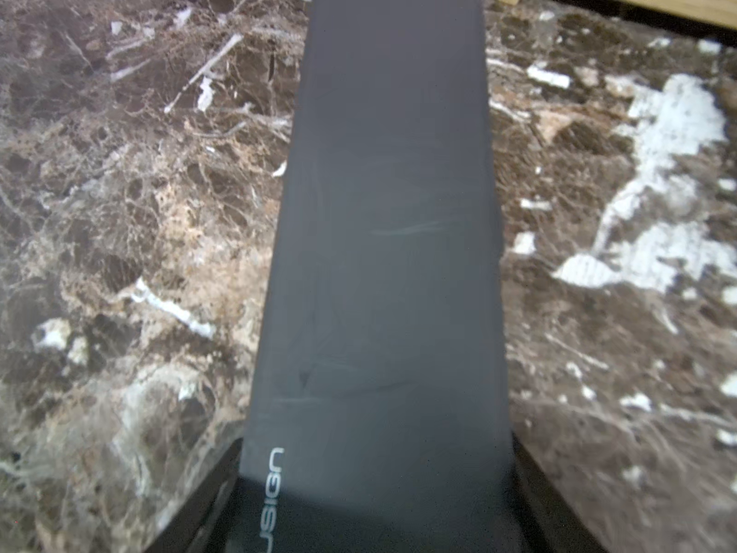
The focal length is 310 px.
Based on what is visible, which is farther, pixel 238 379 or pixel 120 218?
pixel 120 218

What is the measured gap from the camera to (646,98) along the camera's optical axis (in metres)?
0.13

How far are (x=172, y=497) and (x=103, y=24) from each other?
23.5cm

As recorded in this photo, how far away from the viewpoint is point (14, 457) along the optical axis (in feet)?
0.35

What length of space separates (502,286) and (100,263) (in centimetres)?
16.4

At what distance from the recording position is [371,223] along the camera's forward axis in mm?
121

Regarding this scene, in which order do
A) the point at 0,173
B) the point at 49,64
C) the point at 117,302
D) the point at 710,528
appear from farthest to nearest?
1. the point at 49,64
2. the point at 0,173
3. the point at 117,302
4. the point at 710,528

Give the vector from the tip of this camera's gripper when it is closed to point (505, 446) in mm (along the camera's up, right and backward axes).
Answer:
(3, 41, -2)

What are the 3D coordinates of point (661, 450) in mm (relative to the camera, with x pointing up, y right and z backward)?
(-49, 89, -97)

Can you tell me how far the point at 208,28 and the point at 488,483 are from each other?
231mm

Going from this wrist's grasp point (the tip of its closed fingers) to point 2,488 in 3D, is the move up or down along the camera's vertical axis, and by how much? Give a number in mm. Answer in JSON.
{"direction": "down", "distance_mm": 20}

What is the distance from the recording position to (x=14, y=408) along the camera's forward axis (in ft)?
0.37

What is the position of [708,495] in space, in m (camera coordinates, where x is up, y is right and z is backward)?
(-0.059, 0.098, -0.093)

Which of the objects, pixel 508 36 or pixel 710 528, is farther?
pixel 508 36

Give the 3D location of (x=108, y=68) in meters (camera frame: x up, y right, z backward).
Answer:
(0.105, -0.141, -0.162)

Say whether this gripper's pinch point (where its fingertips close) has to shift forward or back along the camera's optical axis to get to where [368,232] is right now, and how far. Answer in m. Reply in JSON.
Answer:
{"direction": "forward", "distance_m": 0.026}

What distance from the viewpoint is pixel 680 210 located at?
118mm

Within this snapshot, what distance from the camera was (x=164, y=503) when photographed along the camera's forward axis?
0.10 metres

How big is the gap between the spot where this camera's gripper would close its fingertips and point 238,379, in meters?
0.05

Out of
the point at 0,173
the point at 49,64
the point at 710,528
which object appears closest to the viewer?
the point at 710,528

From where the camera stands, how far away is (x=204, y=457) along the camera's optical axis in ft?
0.34

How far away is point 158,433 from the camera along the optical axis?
4.23 inches

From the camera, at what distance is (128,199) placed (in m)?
0.14

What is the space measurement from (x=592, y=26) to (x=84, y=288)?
249 mm

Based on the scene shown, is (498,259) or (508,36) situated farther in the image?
(508,36)

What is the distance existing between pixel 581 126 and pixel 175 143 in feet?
0.59

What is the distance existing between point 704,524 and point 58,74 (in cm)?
32.4
